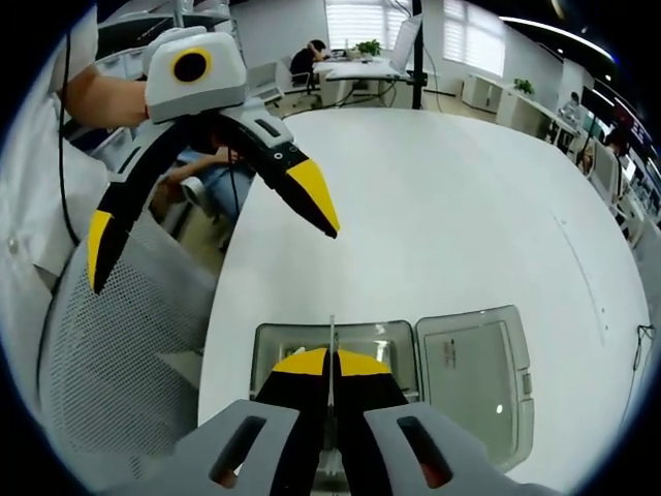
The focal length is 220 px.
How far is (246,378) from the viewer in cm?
16.8

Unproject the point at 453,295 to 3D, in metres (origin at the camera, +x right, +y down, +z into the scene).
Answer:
(0.128, 0.044, 0.199)

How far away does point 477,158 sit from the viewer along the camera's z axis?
35.7 centimetres

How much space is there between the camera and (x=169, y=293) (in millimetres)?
186

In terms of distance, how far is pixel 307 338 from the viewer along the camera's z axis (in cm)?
16.6

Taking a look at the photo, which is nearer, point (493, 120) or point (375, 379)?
point (375, 379)

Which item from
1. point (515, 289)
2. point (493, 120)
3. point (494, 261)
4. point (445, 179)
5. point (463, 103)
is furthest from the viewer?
point (463, 103)

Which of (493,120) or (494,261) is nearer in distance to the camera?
(494,261)

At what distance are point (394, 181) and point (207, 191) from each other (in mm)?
781

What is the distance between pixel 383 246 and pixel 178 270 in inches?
9.17

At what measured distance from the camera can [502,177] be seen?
1.044 ft

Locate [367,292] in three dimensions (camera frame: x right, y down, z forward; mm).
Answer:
(36, 40, 212)

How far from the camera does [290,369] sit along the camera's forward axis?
81 millimetres

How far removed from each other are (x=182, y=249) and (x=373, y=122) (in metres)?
0.497

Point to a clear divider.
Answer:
(333, 333)

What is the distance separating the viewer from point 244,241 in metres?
0.267

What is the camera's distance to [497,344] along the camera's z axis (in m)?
0.140

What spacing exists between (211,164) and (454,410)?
101.6 cm
